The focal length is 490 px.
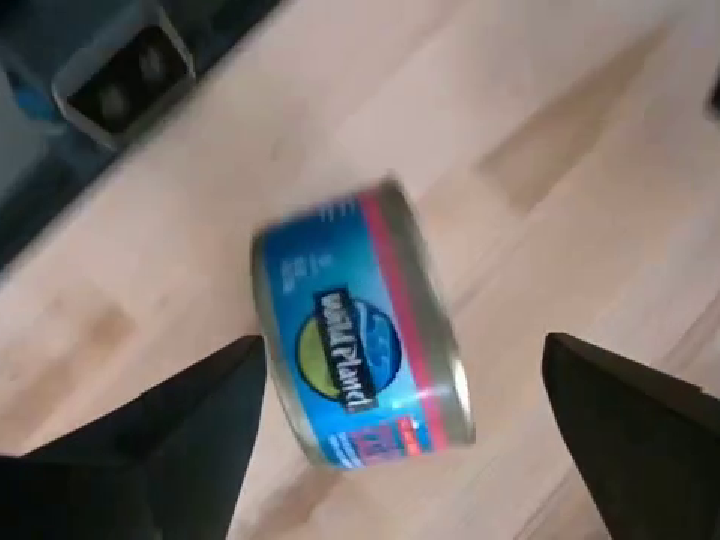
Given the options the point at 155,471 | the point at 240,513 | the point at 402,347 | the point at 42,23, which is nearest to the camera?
the point at 155,471

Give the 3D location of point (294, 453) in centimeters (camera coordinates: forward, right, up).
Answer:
(19.3, -2.6, -7.3)

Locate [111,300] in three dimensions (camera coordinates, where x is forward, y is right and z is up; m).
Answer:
(0.192, -0.097, -0.012)

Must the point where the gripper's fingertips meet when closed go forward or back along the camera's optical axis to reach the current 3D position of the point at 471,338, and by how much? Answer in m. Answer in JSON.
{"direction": "forward", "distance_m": 0.090}

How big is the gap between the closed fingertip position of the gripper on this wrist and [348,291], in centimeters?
2.2

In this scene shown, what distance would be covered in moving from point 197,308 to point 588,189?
16.7 centimetres

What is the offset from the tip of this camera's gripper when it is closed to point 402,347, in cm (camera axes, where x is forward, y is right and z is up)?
(0.6, -0.2, 0.1)

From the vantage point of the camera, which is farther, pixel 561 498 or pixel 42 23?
pixel 561 498

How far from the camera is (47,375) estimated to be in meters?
0.190

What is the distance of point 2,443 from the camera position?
0.188 metres

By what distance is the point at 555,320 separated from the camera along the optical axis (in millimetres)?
200

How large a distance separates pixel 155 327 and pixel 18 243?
6.2 centimetres

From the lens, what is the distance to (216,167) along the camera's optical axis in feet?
0.645

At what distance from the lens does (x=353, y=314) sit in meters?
0.116

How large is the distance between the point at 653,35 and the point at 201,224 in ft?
0.678

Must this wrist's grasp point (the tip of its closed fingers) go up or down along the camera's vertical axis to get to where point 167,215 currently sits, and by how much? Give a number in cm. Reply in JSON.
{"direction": "up", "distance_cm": 4.1}

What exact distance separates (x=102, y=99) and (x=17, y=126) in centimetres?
6.7

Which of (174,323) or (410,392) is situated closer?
(410,392)

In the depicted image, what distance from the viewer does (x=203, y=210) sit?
0.196 metres

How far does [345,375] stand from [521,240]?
0.382ft

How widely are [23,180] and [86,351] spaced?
0.071m

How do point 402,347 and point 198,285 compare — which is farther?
point 198,285

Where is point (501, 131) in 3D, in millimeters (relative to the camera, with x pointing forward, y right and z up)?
(203, 59, 57)

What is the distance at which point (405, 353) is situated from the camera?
0.375 ft

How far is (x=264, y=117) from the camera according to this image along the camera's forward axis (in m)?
0.198

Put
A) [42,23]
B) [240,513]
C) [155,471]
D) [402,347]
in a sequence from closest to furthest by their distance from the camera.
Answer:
[155,471] → [402,347] → [42,23] → [240,513]

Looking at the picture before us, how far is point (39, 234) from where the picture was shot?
19.2 centimetres
